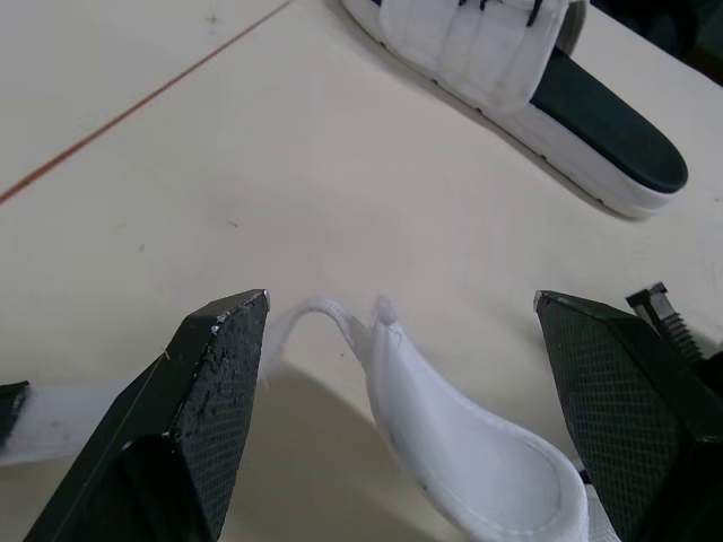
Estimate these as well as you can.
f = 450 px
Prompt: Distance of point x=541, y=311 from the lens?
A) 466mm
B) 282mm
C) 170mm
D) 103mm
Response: D

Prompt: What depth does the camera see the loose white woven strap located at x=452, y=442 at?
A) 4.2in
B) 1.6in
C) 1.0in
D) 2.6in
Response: A

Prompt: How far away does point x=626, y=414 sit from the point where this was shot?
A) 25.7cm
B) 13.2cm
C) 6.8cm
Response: C

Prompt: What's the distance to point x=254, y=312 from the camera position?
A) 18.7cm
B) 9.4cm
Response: B

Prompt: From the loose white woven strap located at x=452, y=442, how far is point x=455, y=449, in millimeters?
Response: 2mm.

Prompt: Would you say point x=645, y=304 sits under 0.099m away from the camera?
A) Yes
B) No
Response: B

